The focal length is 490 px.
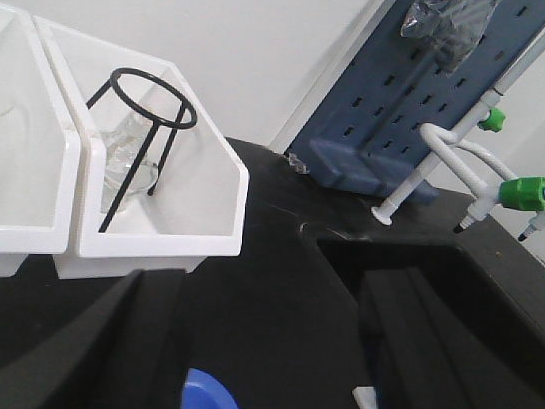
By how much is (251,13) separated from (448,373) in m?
0.60

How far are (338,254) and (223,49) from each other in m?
0.32

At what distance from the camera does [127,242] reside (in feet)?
1.21

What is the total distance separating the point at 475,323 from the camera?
39.15 inches

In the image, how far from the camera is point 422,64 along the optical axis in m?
0.83

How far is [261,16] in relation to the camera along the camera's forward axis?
2.085 ft

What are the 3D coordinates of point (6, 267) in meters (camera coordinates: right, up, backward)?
(-0.186, -0.044, -0.353)

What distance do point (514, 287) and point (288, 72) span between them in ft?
2.23

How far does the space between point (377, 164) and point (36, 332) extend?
715 millimetres

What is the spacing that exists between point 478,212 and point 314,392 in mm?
344

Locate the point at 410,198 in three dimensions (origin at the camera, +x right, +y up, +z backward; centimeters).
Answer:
(27.9, 1.1, -99.9)

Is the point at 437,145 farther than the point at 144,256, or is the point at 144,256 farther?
the point at 437,145

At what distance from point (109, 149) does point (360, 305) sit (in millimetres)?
376

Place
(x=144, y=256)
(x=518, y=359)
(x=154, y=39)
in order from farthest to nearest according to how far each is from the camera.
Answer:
(x=518, y=359) > (x=154, y=39) > (x=144, y=256)

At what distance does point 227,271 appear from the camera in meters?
0.52

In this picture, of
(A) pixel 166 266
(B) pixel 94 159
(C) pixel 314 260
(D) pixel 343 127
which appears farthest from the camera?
(D) pixel 343 127

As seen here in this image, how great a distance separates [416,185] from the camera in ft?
2.77

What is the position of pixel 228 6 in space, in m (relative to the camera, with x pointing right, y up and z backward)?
(-0.054, 0.245, -0.601)

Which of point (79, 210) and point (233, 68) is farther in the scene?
point (233, 68)

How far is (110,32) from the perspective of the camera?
0.55 meters

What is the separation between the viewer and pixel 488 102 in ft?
2.51

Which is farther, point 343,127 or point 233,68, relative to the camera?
point 343,127

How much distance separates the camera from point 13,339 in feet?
1.09
